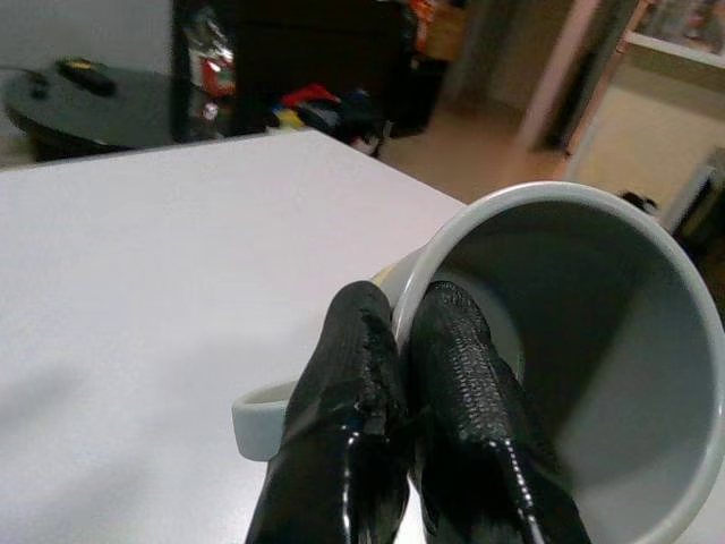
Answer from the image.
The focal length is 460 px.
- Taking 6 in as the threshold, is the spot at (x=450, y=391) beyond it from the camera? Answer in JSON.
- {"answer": false}
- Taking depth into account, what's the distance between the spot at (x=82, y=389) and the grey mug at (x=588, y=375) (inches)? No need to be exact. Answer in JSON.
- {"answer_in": 10}
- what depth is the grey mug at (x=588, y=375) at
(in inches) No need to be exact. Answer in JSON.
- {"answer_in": 5}
